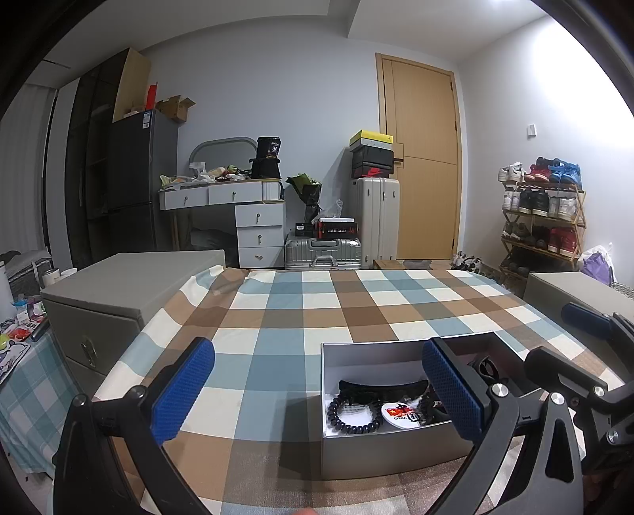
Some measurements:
Input: which is nearer, the open silver box at <380, 447> or the round white badge at <400, 414>
Output: The open silver box
Input: How far back from the lens is the checkered cloth at <317, 300>? [meters] No need to be exact.
Output: Around 0.43 m
Input: Estimate the camera's range to the point at <321, 353>. [meters] No need to be exact.
Output: Around 0.19 m
Input: What's the depth of the point at <416, 113> in this frame? [meters] No need to be exact.
Output: Around 1.86 m
Input: Which is nearest the camera out of the point at <268, 224> and the point at <441, 182>?
Output: The point at <268, 224>
Input: How distant is the checkered cloth at <317, 300> from the open silver box at <380, 447>? [meters] No need to be exact.
Output: Around 0.33 m
